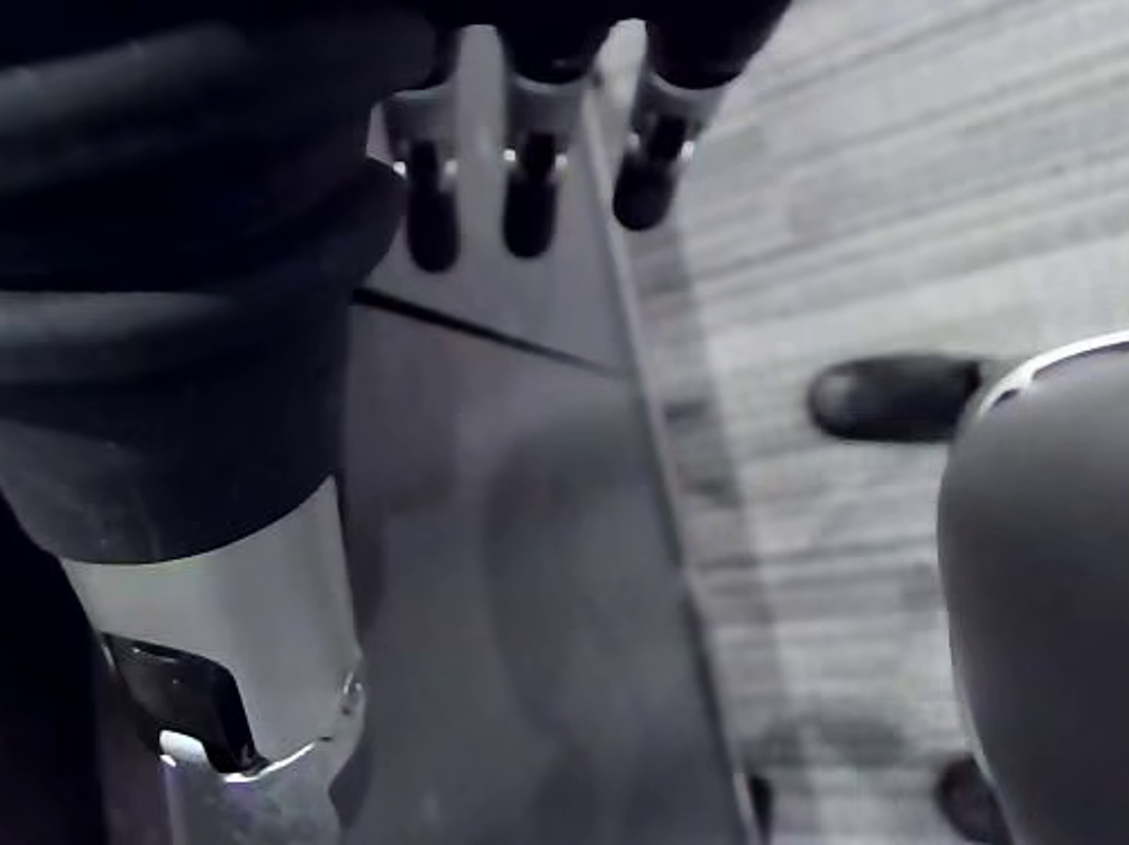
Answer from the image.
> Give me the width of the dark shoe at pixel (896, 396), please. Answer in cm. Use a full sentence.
The dark shoe at pixel (896, 396) measures 6.6 centimeters across.
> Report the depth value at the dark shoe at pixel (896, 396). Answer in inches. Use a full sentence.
The distance between the lens and the dark shoe at pixel (896, 396) is 20.6 inches.
